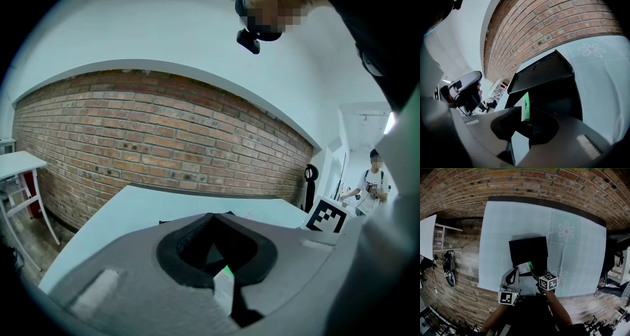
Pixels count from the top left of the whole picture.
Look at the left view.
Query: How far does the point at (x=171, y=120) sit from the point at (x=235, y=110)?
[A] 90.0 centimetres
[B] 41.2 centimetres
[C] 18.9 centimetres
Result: B
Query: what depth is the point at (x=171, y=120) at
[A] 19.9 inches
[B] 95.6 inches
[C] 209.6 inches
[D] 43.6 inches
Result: A
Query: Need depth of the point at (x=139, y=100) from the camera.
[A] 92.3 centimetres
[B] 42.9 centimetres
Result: B
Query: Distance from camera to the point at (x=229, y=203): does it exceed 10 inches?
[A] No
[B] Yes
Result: B
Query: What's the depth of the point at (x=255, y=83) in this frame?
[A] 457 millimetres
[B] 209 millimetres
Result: A
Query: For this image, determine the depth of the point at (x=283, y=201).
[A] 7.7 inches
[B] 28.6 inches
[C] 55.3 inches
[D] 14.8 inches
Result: B
